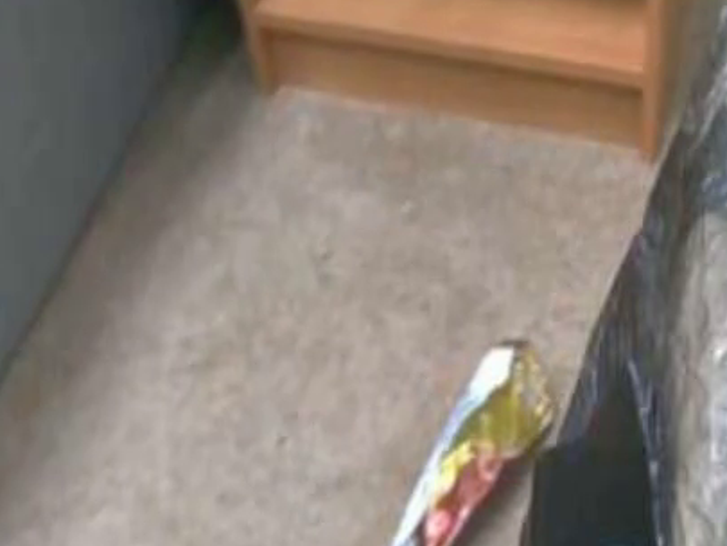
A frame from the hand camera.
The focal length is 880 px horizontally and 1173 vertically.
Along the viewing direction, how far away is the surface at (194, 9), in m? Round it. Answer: Measured from the camera, the surface at (194, 9) is 0.96m away.
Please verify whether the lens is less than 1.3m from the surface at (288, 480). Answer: Yep.
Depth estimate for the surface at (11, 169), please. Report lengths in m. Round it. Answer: The camera sees the surface at (11, 169) at a depth of 0.74m.
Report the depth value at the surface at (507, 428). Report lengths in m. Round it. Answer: The surface at (507, 428) sits 0.59m from the camera.
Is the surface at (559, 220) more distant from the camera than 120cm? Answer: Nope.
